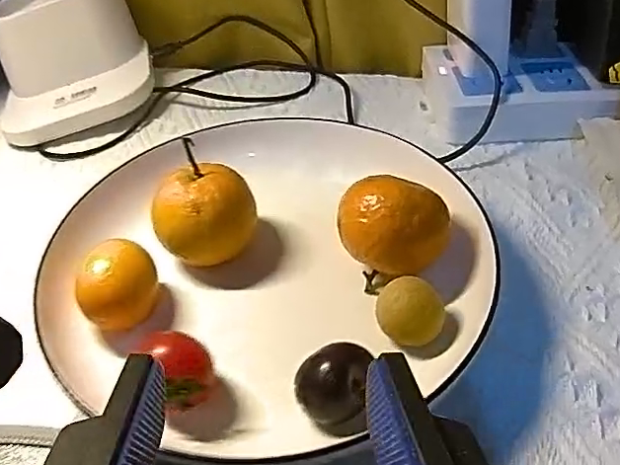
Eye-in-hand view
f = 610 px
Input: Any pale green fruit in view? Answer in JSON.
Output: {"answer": true}
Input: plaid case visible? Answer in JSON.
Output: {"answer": false}
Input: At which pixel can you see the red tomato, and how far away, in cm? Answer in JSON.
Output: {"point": [180, 369], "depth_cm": 18.9}
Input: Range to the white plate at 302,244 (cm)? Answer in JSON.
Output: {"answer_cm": 25.7}
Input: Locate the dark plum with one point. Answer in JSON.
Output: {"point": [335, 372]}
